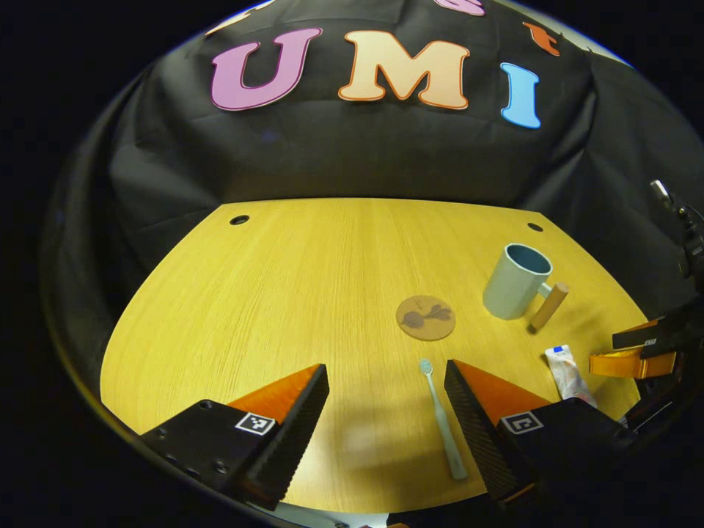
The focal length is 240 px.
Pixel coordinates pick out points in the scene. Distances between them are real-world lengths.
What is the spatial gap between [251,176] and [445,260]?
0.56m

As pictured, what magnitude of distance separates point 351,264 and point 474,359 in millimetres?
248

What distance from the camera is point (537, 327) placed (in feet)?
0.75

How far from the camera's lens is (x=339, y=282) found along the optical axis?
1.144ft

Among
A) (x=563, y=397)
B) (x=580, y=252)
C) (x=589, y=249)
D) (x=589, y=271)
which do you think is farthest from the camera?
(x=589, y=249)

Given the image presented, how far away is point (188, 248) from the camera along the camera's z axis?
434mm

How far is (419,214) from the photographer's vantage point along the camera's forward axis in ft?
1.85

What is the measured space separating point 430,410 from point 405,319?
13.4 centimetres

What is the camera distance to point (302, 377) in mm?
123

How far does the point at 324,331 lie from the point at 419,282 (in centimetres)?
16.7

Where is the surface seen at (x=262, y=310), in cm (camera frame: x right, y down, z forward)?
(-12.4, 7.0, 30.1)

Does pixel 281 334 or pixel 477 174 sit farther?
pixel 477 174

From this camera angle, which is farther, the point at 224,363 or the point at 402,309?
the point at 402,309

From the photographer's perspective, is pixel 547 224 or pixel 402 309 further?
pixel 547 224

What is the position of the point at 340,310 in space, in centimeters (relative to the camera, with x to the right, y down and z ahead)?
(-1.6, 6.9, 30.3)

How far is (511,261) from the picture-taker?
242 mm

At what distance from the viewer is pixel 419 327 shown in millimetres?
272

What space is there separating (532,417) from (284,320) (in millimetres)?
284

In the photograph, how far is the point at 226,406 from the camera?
0.07 m

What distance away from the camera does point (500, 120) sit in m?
0.47

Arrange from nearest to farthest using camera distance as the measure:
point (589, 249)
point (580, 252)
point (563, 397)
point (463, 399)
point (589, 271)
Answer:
point (463, 399) → point (563, 397) → point (589, 271) → point (580, 252) → point (589, 249)

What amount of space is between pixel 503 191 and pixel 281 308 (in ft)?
2.50

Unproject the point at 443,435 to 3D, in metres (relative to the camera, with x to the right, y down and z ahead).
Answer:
(0.078, 0.186, 0.154)
